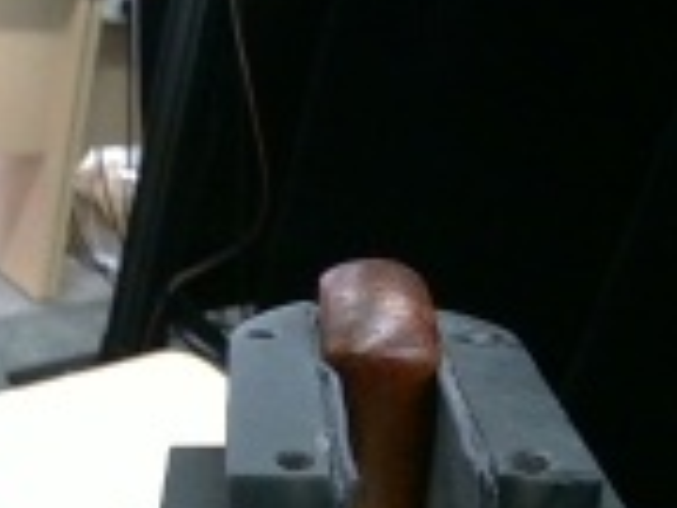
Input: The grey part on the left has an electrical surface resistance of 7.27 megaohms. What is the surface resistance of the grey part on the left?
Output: 7.27 megaohms
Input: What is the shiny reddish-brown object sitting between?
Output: It sits between two grey pieces that have holes in them.
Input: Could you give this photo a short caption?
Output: A glossy brown object held between two grey parts in front of a dark backdrop.
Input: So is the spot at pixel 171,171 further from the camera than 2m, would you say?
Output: No
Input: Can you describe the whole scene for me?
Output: A shiny reddish-brown object rests between two grey pieces with holes at the bottom of the view. Behind it is a large black area with a thin cable hanging down on the left. A bright white surface is at the lower left, and some light wood-coloured panels are visible at the upper left.
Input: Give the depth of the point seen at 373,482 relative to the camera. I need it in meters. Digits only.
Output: 0.10
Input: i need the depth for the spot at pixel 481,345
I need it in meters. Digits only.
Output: 0.10
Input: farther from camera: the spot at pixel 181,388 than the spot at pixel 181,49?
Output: No
